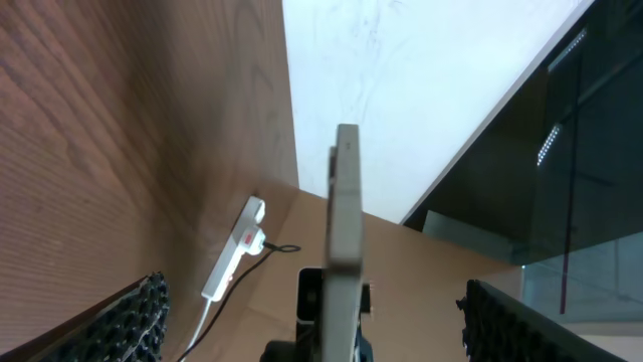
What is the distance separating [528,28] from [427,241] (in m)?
0.760

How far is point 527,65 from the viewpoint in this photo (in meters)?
0.438

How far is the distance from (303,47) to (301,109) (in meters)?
0.170

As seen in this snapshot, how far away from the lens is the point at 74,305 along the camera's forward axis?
292 mm

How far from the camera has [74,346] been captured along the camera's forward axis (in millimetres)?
61

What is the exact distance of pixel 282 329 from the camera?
0.934m

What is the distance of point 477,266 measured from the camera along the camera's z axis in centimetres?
101.4

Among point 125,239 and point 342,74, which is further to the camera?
point 342,74

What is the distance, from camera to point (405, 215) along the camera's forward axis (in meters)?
1.006

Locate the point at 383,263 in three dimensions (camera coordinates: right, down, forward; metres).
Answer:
(0.182, 0.255, 1.005)

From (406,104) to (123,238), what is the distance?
1.552ft

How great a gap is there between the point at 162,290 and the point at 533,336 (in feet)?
0.301

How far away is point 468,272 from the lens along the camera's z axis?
39.52 inches

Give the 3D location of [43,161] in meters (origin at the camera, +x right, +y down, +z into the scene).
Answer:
(-0.189, -0.013, 0.217)

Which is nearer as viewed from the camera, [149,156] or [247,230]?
[149,156]

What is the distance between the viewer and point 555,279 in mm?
2663

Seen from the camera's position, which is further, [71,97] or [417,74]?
[417,74]
